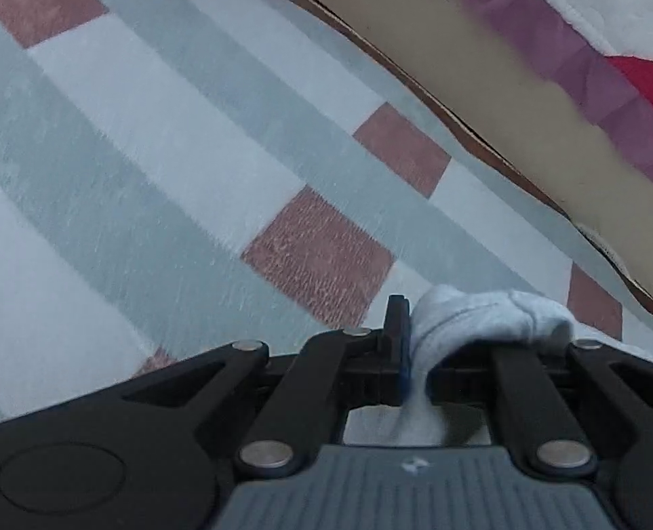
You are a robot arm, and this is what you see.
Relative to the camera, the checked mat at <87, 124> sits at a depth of 24.9 cm.
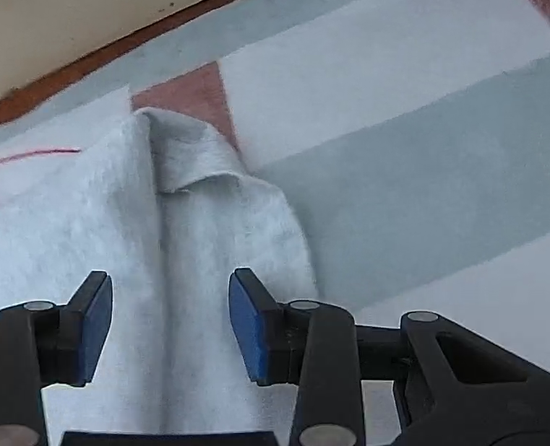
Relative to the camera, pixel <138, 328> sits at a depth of 15.8 cm.
